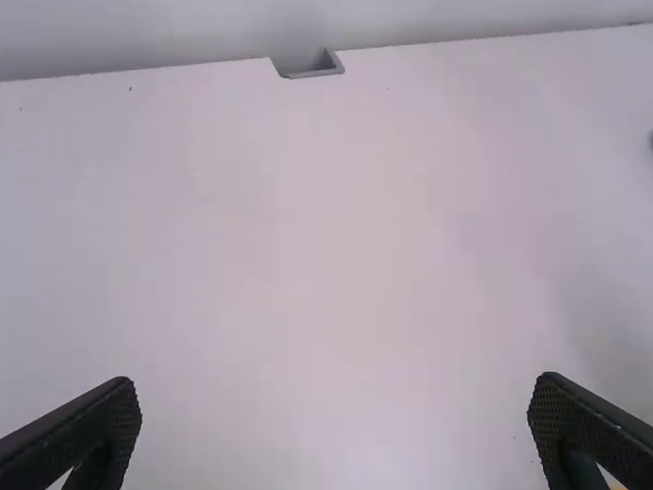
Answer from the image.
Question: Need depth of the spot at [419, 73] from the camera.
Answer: Around 41.8 cm

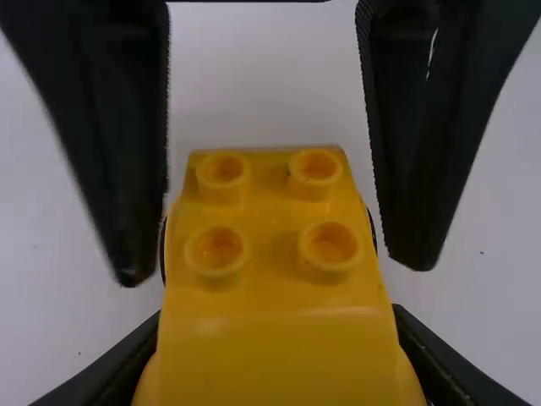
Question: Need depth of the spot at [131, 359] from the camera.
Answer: Around 6.1 cm

